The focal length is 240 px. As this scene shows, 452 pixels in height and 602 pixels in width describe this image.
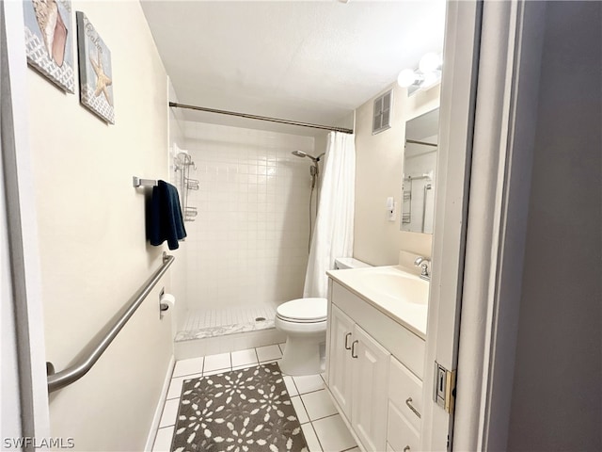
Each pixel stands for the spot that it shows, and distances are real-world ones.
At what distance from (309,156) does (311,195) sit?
1.54 feet

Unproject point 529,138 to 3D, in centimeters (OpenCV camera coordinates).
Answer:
(35, -13, 36)

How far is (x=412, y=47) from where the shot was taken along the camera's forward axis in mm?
1299

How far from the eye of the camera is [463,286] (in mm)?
404

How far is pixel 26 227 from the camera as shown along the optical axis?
28 cm

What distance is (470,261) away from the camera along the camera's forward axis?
392 mm

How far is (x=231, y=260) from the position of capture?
2648 millimetres

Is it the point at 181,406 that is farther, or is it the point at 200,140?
the point at 200,140

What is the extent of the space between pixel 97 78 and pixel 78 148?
25 cm

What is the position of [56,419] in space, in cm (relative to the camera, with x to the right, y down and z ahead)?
(-56, 45, 55)

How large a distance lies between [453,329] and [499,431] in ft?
0.59

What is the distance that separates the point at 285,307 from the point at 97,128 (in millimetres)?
1513

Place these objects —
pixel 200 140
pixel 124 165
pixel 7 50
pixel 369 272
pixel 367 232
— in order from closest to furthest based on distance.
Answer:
pixel 7 50 < pixel 124 165 < pixel 369 272 < pixel 367 232 < pixel 200 140

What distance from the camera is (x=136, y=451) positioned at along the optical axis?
103 centimetres

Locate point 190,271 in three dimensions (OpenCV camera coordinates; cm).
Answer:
(-116, 48, 250)

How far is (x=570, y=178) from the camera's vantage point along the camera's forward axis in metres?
0.41

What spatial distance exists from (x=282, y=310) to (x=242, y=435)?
28.6 inches

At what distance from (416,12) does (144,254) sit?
1684 mm

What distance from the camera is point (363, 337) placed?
1084 mm

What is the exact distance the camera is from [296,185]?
9.16 ft

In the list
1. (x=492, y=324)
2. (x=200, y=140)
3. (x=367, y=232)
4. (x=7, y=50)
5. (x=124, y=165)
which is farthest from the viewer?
(x=200, y=140)

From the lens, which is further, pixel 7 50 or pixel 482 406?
pixel 482 406
